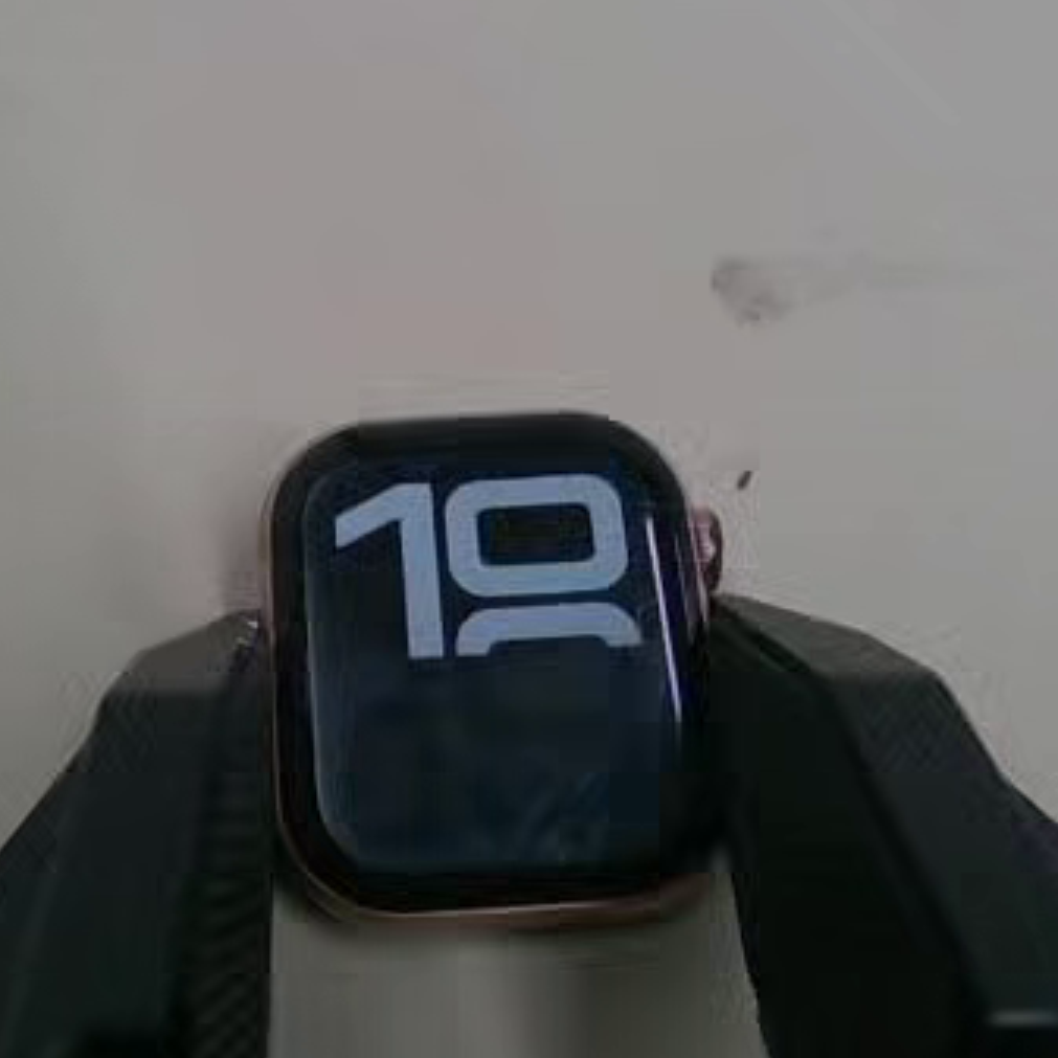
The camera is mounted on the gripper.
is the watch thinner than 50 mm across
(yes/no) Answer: Yes.
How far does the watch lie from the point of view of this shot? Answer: Approx. 96 mm.
